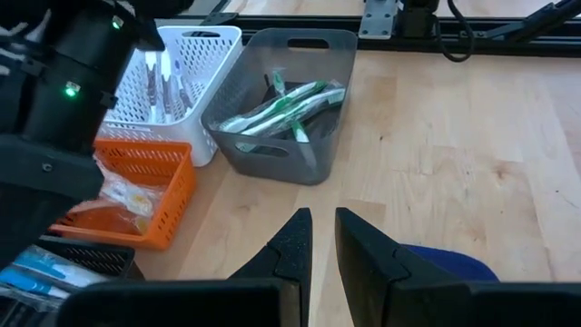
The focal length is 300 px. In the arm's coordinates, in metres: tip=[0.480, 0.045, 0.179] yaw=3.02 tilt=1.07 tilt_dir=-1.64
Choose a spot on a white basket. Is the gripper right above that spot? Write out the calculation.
White basket: at (204, 54)
Spot straight below the gripper: below the image
Gap right in the image: about -0.155 m
Gap up in the image: about 0.357 m
Image right, in the arm's axes = (cos(yaw), sin(yaw)) = (cos(3.02), sin(3.02)) = (-0.993, 0.121)
Image up, in the arm's axes = (-sin(yaw), cos(yaw)) = (-0.121, -0.993)
Move = gap right * image right + gap up * image up = -0.155 * (-0.993, 0.121) + 0.357 * (-0.121, -0.993) = (0.111, -0.373) m
Target = tip + move = (0.480, 0.045) + (0.111, -0.373) = (0.591, -0.328) m
Distance to move = sqrt(0.111^2 + (-0.373)^2) = 0.389 m
Lined up (within 0.02 m)? 0.389 >= 0.02, so no
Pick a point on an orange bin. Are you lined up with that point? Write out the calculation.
Orange bin: at (152, 163)
Spot straight below the gripper: below the image
Gap right in the image: about -0.191 m
Gap up in the image: about 0.170 m
Image right, in the arm's axes = (cos(yaw), sin(yaw)) = (cos(3.02), sin(3.02)) = (-0.993, 0.121)
Image up, in the arm's axes = (-sin(yaw), cos(yaw)) = (-0.121, -0.993)
Move = gap right * image right + gap up * image up = -0.191 * (-0.993, 0.121) + 0.170 * (-0.121, -0.993) = (0.169, -0.192) m
Target = tip + move = (0.480, 0.045) + (0.169, -0.192) = (0.649, -0.147) m
Distance to move = sqrt(0.169^2 + (-0.192)^2) = 0.256 m
Lined up (within 0.02 m)? 0.256 >= 0.02, so no
